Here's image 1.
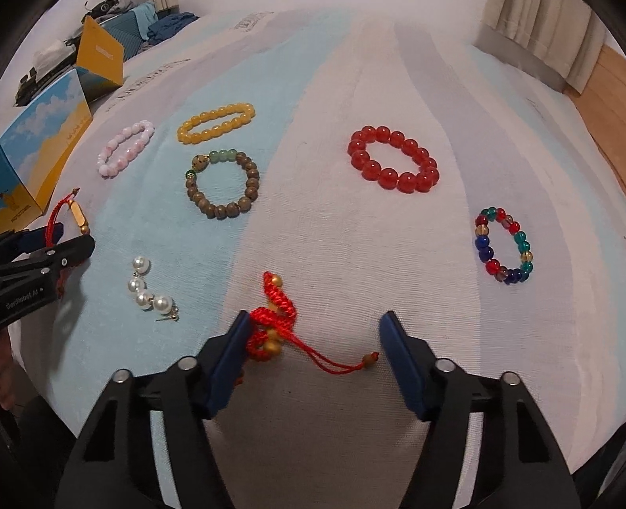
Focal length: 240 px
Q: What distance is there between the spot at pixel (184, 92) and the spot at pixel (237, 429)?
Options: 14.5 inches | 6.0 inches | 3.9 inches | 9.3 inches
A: 14.5 inches
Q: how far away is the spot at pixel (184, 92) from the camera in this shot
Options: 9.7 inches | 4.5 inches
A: 9.7 inches
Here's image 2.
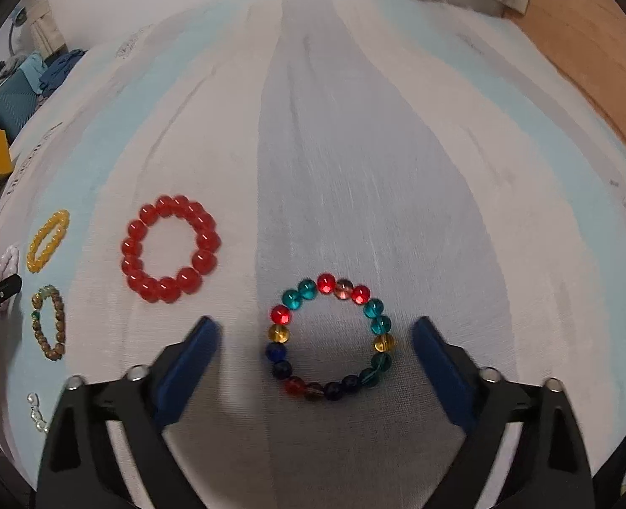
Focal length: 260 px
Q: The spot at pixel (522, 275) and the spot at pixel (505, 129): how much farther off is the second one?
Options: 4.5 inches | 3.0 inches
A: 3.0 inches
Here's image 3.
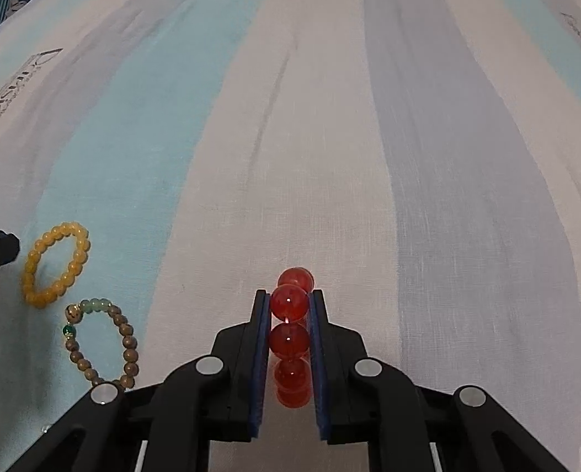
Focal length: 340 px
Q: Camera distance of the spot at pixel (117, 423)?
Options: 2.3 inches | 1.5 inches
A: 2.3 inches
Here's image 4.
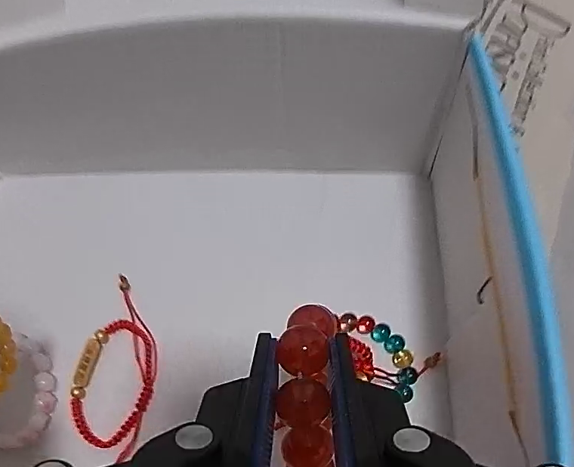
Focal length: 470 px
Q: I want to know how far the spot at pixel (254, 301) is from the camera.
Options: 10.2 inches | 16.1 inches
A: 10.2 inches
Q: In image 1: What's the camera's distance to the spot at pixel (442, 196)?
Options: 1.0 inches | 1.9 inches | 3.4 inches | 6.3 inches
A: 6.3 inches
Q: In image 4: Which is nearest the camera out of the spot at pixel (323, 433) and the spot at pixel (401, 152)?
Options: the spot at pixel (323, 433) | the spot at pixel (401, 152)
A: the spot at pixel (323, 433)
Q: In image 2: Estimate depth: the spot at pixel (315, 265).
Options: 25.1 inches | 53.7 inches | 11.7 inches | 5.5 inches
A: 5.5 inches
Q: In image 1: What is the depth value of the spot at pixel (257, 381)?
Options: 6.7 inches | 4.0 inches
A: 4.0 inches
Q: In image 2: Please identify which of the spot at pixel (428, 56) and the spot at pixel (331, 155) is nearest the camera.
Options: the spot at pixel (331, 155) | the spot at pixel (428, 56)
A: the spot at pixel (331, 155)
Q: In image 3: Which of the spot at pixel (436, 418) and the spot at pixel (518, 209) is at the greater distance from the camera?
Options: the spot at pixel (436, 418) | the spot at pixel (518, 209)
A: the spot at pixel (518, 209)
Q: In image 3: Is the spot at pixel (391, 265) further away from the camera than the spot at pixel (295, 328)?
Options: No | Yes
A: Yes
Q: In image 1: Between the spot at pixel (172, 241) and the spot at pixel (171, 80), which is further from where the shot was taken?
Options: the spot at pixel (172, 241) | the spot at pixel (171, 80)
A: the spot at pixel (171, 80)
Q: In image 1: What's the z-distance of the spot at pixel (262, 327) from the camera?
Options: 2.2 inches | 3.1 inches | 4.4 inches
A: 4.4 inches
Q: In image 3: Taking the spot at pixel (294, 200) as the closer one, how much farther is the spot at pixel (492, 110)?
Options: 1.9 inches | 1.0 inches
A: 1.9 inches
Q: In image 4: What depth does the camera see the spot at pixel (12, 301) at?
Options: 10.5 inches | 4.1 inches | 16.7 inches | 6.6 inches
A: 10.5 inches
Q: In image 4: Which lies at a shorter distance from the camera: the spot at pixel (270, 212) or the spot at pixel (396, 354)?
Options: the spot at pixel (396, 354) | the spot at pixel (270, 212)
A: the spot at pixel (396, 354)
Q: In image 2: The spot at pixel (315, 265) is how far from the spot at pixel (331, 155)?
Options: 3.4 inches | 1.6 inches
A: 3.4 inches
